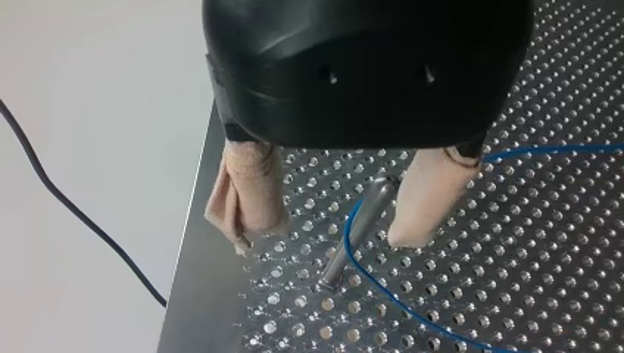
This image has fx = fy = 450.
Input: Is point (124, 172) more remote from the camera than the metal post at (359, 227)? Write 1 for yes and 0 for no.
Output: 1
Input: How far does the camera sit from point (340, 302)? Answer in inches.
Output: 13.0 in.
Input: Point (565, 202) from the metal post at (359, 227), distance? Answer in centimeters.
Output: 26.2 cm.
